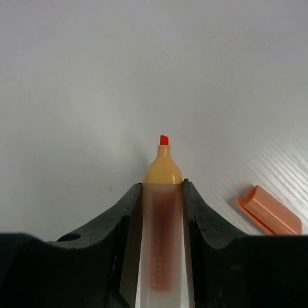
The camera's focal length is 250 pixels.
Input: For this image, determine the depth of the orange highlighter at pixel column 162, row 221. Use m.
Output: About 0.139 meters.
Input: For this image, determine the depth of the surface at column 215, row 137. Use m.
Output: About 0.184 meters.
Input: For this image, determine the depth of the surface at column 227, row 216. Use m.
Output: About 0.177 meters.
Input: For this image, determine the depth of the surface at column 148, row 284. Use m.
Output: About 0.141 meters.
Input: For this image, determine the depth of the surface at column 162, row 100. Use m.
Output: About 0.193 meters.
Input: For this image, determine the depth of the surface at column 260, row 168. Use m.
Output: About 0.177 meters.
